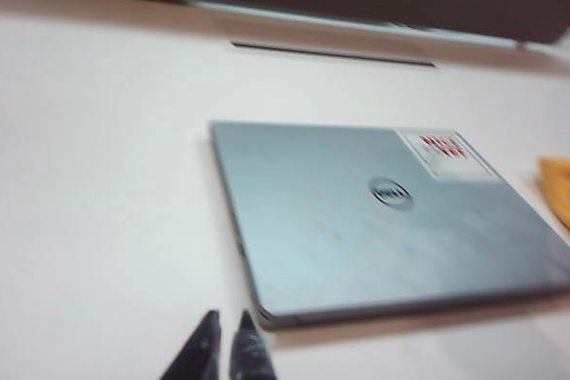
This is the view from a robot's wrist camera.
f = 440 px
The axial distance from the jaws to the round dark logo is 299 mm.
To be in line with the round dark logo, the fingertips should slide 120 mm right.
